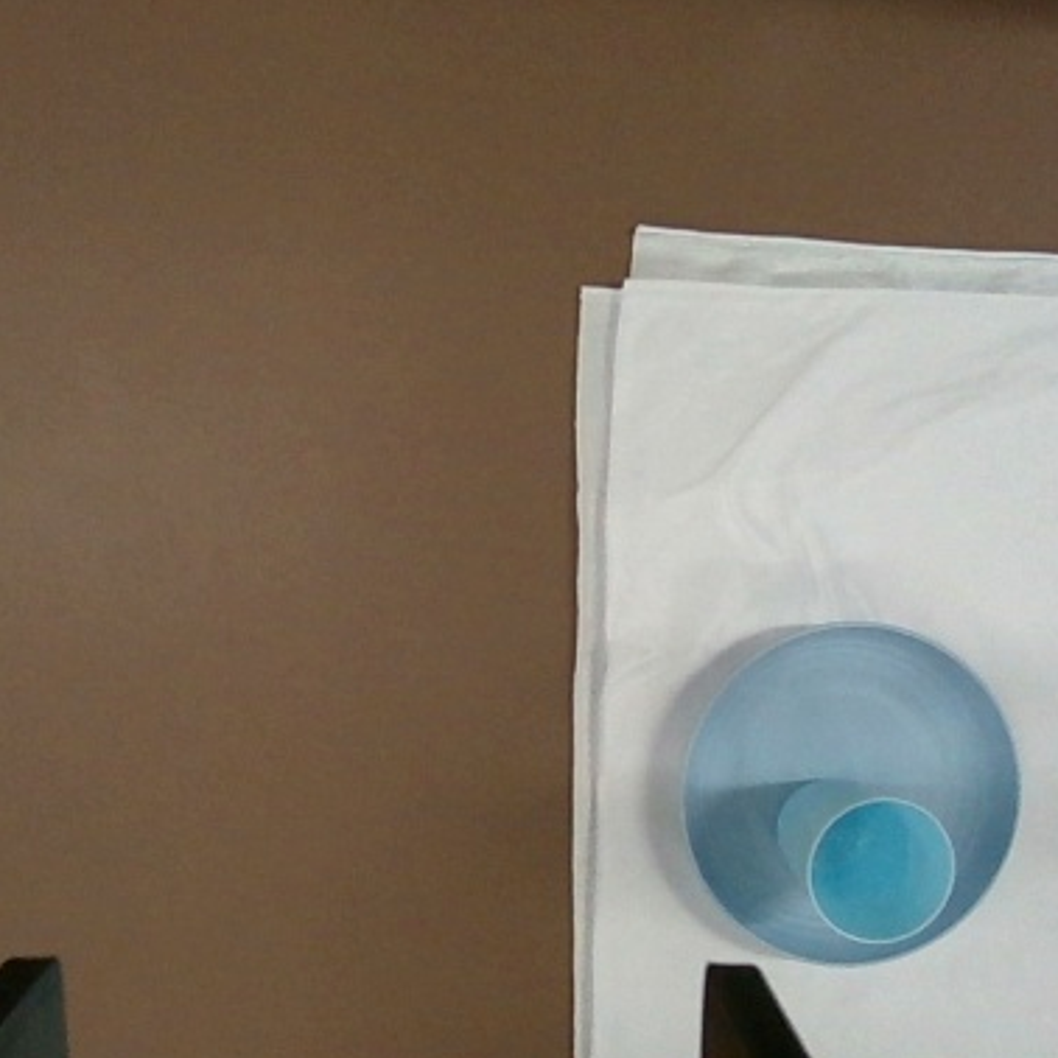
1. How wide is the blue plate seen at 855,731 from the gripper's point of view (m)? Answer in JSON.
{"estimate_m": 0.197}
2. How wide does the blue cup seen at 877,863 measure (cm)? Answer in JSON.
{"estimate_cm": 9.4}
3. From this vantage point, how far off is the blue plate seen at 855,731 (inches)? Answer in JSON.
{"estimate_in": 24.9}
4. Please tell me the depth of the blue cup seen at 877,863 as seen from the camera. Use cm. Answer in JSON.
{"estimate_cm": 59.3}
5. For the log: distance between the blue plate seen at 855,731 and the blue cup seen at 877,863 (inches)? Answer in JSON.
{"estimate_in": 3.1}
